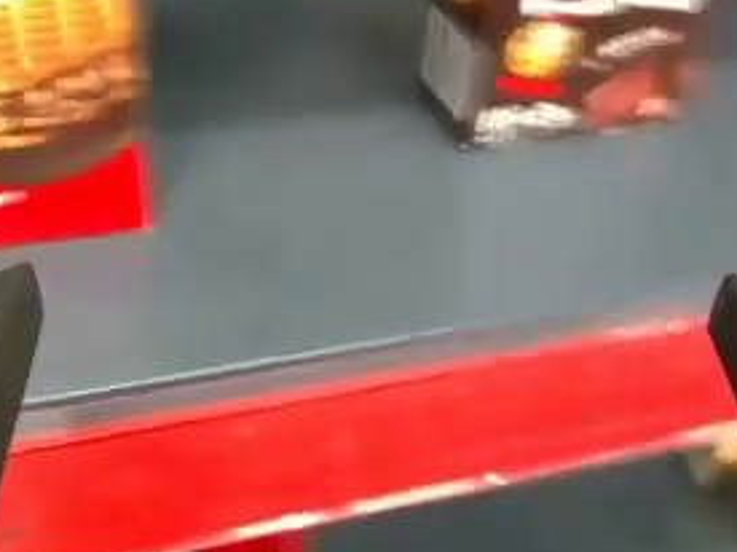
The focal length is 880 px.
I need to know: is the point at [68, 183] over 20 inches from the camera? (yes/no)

no

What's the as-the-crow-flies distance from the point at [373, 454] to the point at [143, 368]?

approximately 2.7 inches

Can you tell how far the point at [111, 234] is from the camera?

approximately 11.1 inches

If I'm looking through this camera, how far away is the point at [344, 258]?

approximately 11.1 inches

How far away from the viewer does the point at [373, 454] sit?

approximately 9.8 inches

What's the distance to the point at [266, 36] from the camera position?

approximately 15.3 inches

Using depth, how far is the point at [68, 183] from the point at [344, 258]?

approximately 3.5 inches

